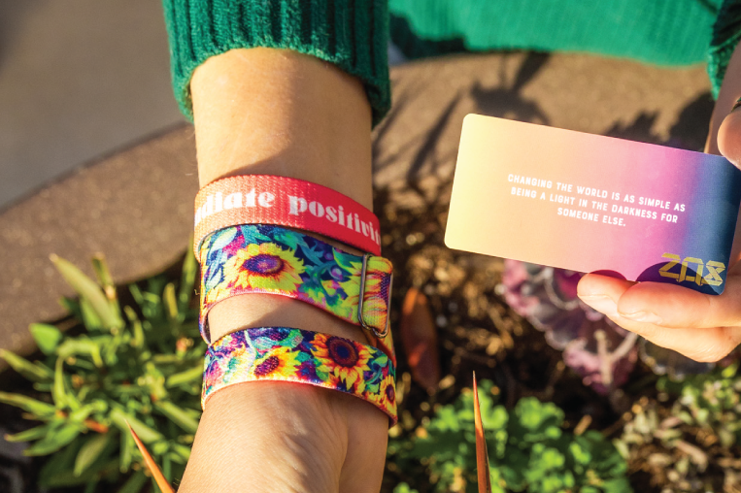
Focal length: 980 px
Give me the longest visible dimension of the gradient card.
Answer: around 3.5 inches
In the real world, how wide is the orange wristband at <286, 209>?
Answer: around 0.6 inches
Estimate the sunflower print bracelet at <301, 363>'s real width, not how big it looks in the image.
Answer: around 0.6 inches
